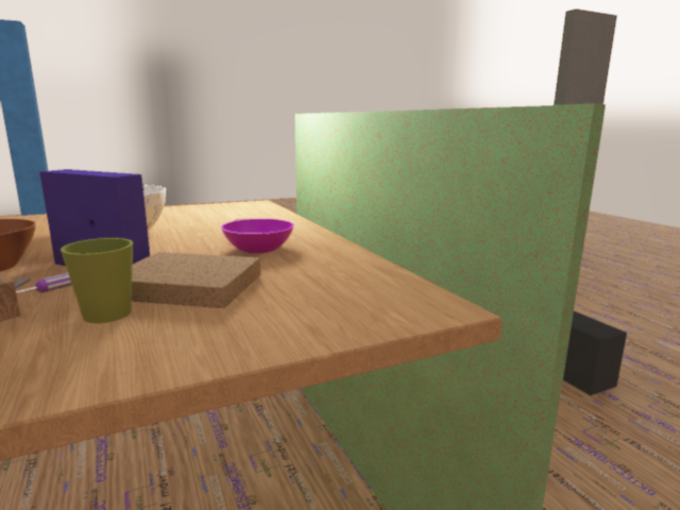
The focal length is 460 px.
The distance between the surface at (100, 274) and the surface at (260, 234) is 296 millimetres.
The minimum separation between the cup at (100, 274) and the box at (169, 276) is 13 millimetres.
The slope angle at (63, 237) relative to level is 90 degrees.
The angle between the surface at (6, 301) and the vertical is 0 degrees.
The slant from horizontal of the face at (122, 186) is 89 degrees.
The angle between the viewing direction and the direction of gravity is 74 degrees.
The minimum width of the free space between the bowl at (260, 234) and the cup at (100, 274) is 227 millimetres.
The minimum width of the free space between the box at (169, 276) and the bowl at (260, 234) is 78 millimetres.
